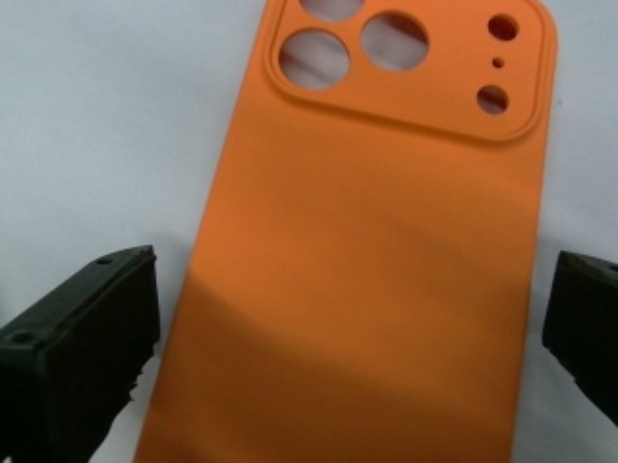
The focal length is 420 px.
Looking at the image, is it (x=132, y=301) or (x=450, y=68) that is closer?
(x=132, y=301)

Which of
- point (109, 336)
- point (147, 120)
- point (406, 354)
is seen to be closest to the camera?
point (109, 336)

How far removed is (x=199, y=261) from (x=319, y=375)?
1.40 inches

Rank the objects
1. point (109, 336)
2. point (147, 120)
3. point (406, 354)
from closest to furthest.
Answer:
point (109, 336) < point (406, 354) < point (147, 120)

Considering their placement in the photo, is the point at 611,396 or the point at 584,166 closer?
the point at 611,396

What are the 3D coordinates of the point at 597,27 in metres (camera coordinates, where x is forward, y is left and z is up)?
(0.115, -0.080, 0.057)

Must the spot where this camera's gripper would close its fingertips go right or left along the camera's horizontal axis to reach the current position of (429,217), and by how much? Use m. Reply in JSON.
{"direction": "right", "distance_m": 0.018}

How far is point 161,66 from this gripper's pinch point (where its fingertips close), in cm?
7.1

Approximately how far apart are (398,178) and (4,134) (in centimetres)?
10.2

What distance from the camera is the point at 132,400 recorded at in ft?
0.292

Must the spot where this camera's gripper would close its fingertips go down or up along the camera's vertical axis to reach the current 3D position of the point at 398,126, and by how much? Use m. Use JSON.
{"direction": "up", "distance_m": 0.031}

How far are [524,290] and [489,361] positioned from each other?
0.017 m

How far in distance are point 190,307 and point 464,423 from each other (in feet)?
0.200

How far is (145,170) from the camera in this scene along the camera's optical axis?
107 mm

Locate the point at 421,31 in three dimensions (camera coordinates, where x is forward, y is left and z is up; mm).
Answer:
(112, -30, 54)

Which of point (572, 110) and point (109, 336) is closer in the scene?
point (109, 336)

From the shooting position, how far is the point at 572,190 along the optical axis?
0.106 meters

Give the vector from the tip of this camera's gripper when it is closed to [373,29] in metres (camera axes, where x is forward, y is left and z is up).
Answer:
(0.001, -0.009, 0.061)

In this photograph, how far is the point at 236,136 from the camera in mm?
98

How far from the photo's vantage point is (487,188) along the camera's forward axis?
95 millimetres

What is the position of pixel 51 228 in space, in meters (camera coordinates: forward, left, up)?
(0.104, 0.064, 0.001)

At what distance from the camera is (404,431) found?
0.281 feet

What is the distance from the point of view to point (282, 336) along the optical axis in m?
0.089

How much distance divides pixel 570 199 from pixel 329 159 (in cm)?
6.2

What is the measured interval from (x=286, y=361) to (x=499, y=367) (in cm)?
4.5

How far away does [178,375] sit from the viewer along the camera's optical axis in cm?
8.7

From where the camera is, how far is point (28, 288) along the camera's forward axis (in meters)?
0.101
